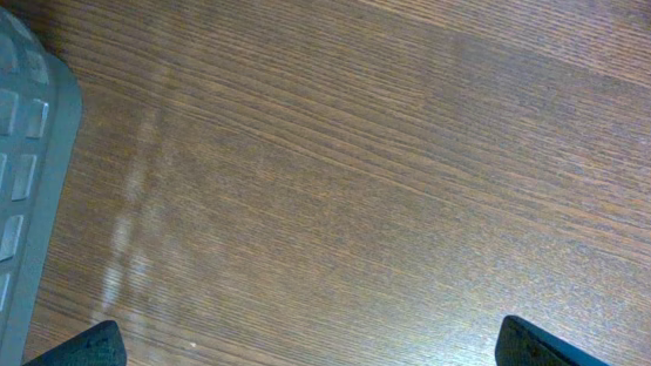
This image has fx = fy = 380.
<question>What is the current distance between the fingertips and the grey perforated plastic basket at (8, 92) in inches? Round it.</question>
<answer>8</answer>
